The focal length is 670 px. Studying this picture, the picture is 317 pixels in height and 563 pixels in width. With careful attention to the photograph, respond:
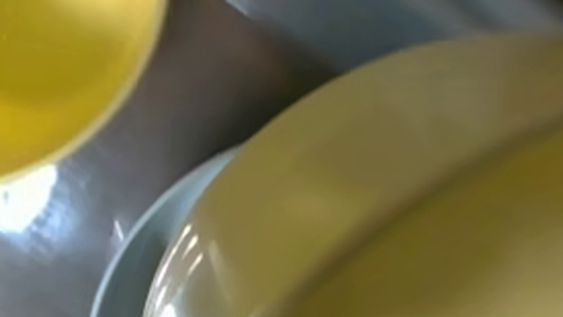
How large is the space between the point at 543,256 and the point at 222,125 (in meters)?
0.101

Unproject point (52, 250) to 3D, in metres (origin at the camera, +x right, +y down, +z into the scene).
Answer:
(-0.072, 0.029, 0.201)

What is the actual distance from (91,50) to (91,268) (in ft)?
0.227

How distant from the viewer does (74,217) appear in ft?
0.659

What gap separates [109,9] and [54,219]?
0.068 metres

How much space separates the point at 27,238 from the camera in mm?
199

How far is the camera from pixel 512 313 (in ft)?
0.442

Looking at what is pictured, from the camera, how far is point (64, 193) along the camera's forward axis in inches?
7.82

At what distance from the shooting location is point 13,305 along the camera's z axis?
20.2 cm

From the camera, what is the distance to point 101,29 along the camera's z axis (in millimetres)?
188

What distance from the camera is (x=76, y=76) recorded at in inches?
7.42

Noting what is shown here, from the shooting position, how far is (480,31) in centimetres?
21.5

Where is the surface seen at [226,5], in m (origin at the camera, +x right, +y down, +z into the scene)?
(-0.017, -0.046, 0.199)

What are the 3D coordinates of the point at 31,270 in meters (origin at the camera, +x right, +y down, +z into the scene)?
(-0.079, 0.036, 0.201)

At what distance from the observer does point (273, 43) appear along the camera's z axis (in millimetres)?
204
